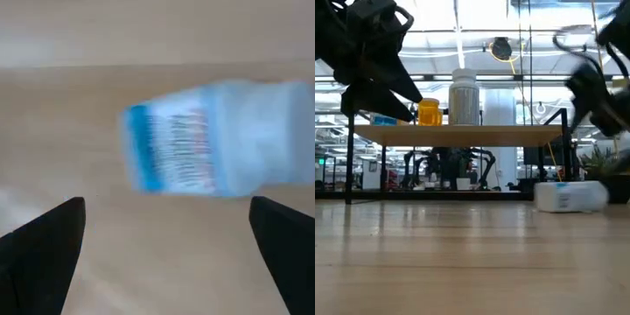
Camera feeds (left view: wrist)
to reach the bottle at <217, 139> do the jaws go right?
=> yes
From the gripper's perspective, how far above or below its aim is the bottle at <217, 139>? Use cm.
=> up: 2.2 cm
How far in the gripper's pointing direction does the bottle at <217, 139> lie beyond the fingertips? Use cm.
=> about 1.7 cm
